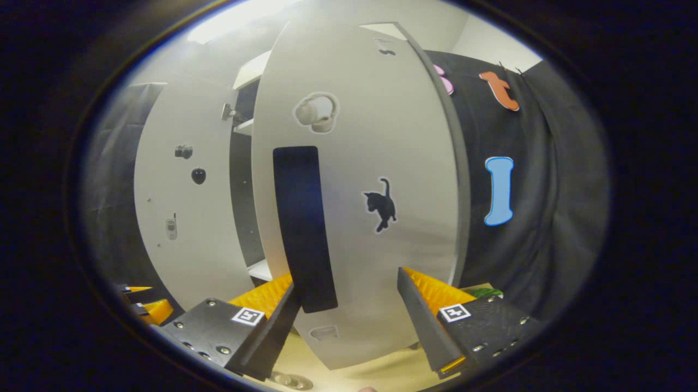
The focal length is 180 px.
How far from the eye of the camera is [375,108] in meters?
0.140

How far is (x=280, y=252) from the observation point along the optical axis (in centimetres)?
13.7

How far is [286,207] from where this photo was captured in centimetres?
11.2

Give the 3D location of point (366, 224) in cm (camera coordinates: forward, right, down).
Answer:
(14.7, 1.5, 2.4)

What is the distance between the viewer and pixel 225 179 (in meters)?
0.341

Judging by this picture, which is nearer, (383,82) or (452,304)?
(452,304)

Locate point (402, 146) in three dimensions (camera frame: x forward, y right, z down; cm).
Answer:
(14.5, 4.8, -5.6)

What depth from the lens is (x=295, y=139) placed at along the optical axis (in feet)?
0.442

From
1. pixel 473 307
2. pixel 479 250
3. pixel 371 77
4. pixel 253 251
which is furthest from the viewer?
pixel 479 250

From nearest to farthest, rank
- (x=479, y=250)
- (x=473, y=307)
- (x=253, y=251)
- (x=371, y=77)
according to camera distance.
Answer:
(x=473, y=307) → (x=371, y=77) → (x=253, y=251) → (x=479, y=250)

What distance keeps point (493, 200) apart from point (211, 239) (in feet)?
2.861

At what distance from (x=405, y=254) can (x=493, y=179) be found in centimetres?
59.4

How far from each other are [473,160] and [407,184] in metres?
0.545

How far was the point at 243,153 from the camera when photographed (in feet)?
1.335

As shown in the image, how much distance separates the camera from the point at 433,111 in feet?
0.477

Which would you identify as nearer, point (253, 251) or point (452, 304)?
point (452, 304)

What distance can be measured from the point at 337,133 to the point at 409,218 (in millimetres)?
106

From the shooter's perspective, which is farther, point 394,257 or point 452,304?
point 394,257

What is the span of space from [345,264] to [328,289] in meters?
0.032

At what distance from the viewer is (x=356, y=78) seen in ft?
0.443

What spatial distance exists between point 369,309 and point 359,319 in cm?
2.3

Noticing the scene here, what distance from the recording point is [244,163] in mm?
412

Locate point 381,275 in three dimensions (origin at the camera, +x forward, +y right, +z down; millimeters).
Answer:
(152, 32, 83)
